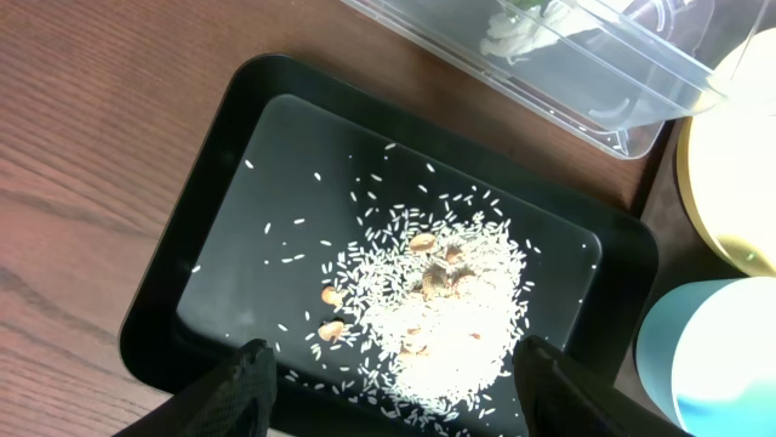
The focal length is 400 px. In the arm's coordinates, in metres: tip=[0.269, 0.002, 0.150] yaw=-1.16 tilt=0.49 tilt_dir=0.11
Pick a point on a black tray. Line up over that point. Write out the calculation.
Black tray: at (158, 279)
Spot straight below the gripper: (350, 274)
Error right in the picture ≈ -0.108 m
Error up in the picture ≈ 0.000 m
Picture right, in the arm's axes = (cos(yaw), sin(yaw)) = (cos(-1.16), sin(-1.16)) = (0.399, -0.917)
Picture up, in the arm's axes = (-sin(yaw), cos(yaw)) = (0.917, 0.399)
Move = error right × picture right + error up × picture up = -0.108 × (0.399, -0.917) + 0.000 × (0.917, 0.399) = (-0.043, 0.099) m
Goal = tip + move = (0.269, 0.002) + (-0.043, 0.099) = (0.226, 0.101) m
Length of the move = √((-0.043)² + 0.099²) = 0.108 m
Lined up to begin with (within 0.02 m)? 0.108 ≥ 0.02, so no
